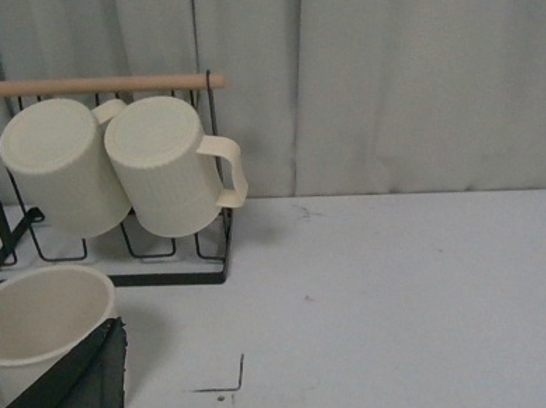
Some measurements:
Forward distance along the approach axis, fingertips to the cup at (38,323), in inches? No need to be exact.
That'd be 9 inches.
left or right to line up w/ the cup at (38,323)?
Left, I think.
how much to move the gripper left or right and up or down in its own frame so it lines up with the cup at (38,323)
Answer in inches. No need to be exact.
Shift 7 inches left and 8 inches down.
